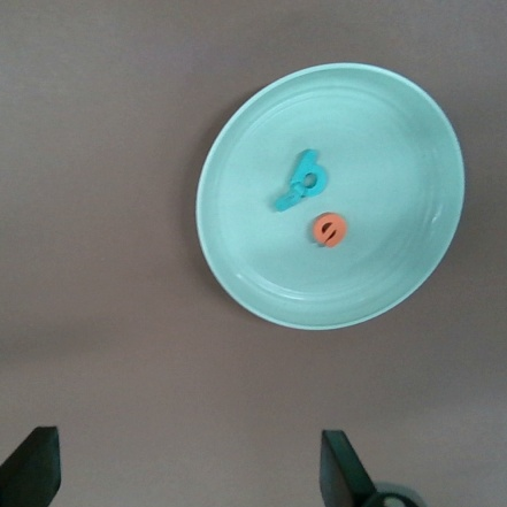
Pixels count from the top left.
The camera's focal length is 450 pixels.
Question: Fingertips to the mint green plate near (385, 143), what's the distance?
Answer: 0.265 m.

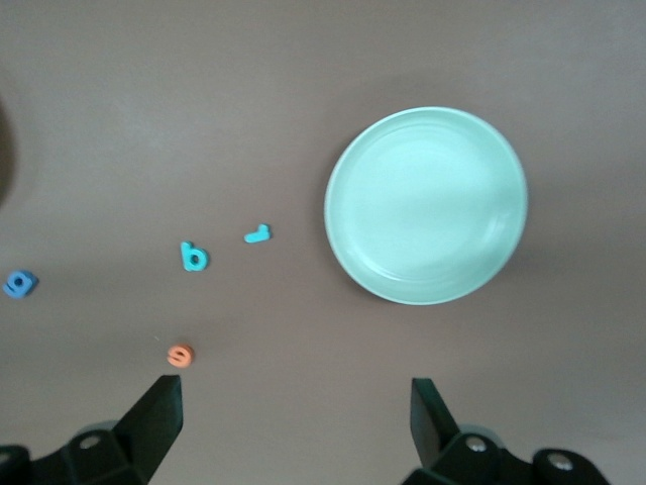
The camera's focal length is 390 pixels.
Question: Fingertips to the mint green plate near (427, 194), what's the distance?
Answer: 0.289 m.

